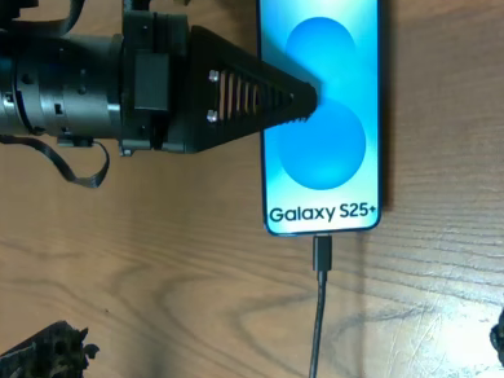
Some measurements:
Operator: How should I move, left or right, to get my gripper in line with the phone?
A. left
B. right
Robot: B. right
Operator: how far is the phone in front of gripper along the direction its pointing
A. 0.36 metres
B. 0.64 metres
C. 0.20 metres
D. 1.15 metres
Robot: C. 0.20 metres
